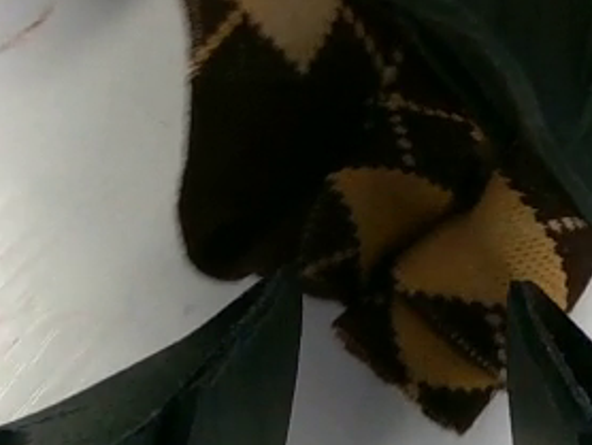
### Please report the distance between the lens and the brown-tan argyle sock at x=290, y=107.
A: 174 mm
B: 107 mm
A

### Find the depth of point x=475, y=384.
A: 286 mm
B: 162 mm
B

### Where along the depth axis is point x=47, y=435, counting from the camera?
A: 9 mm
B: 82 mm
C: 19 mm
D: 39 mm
B

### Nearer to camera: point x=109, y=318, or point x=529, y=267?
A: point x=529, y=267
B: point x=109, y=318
A

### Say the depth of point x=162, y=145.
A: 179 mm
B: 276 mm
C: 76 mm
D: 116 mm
A

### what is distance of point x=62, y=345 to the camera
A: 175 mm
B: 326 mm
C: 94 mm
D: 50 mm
A

